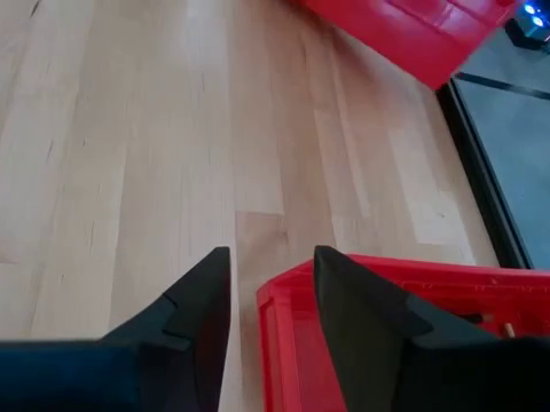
The spot at (343, 293) is more remote from the camera than the spot at (399, 338) by 0.9 inches.
From the viewpoint of this photo, the spot at (99, 274) is 10.1 inches away.
Of the spot at (80, 56) and the spot at (462, 327), the one in front from the camera's view is the spot at (462, 327).
The segment joining the spot at (399, 338) and the spot at (80, 56) has a length of 14.5 inches.
